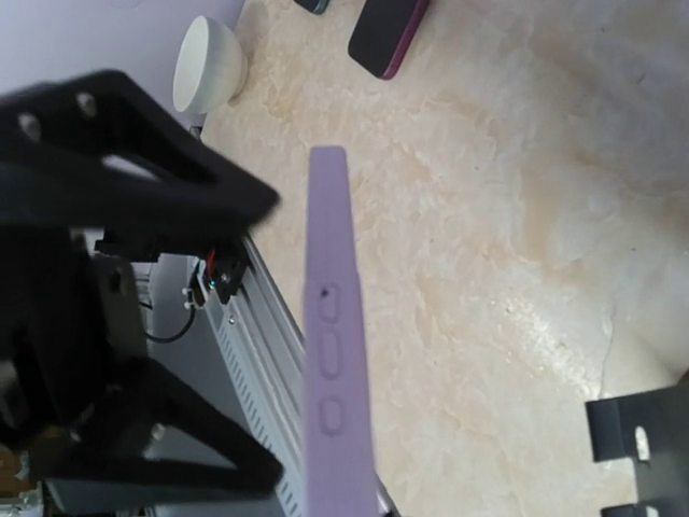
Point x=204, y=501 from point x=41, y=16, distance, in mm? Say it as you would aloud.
six hundred seventy-one millimetres
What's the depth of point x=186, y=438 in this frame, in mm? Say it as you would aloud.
six hundred eighty-eight millimetres
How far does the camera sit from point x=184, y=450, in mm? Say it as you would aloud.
six hundred ninety-two millimetres
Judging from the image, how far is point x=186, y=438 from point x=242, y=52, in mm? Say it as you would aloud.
four hundred ninety-three millimetres
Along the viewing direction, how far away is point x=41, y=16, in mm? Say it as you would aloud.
six hundred eight millimetres
